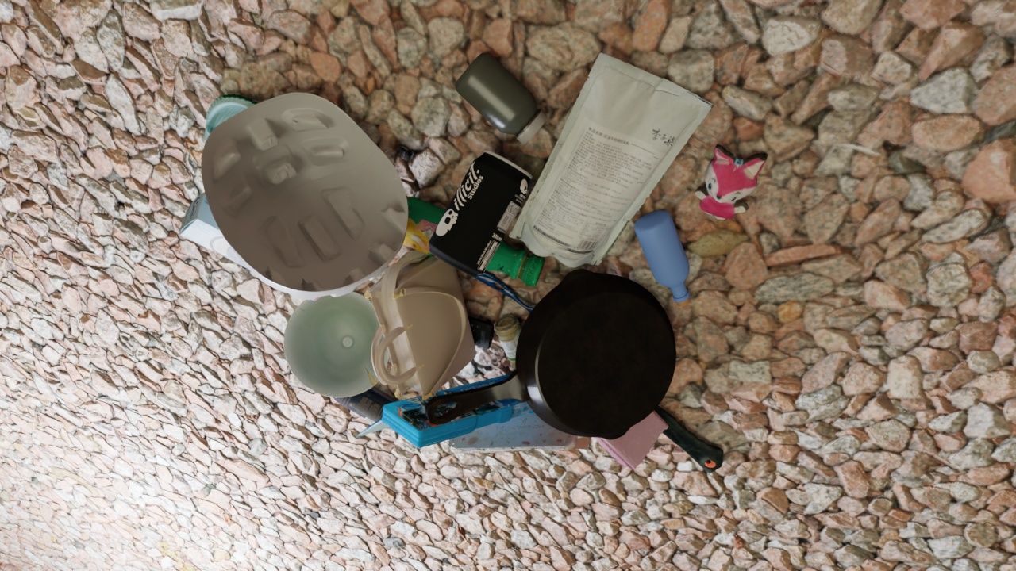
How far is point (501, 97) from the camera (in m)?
0.84
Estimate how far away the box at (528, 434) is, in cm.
118.2
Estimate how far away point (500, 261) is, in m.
0.96
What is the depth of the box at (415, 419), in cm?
108.6
